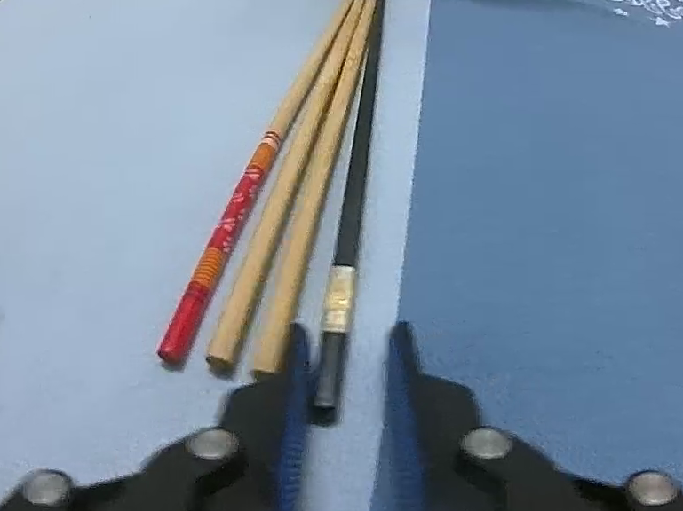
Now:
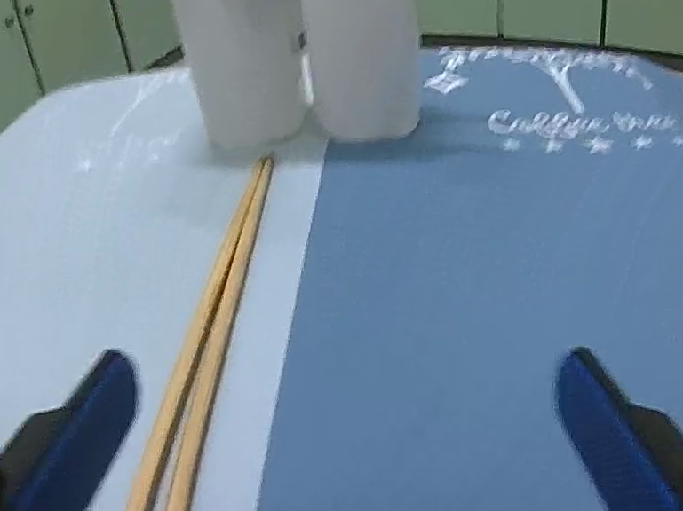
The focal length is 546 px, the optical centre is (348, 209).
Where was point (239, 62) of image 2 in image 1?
out of view
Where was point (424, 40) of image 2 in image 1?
out of view
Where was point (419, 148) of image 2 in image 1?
out of view
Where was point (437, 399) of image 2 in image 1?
[590, 218]
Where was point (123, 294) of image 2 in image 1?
[211, 89]
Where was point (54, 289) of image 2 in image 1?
[124, 85]
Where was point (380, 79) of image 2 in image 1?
out of view
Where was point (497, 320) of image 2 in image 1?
[637, 154]
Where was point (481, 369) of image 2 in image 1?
[629, 196]
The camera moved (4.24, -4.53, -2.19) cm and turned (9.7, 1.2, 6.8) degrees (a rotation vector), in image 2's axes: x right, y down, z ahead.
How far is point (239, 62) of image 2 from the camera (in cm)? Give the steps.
In image 1: out of view, so can't triangulate
Estimated depth ≈ 31.3 cm
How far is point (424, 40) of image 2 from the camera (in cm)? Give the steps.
In image 1: out of view, so can't triangulate
Estimated depth ≈ 191.8 cm
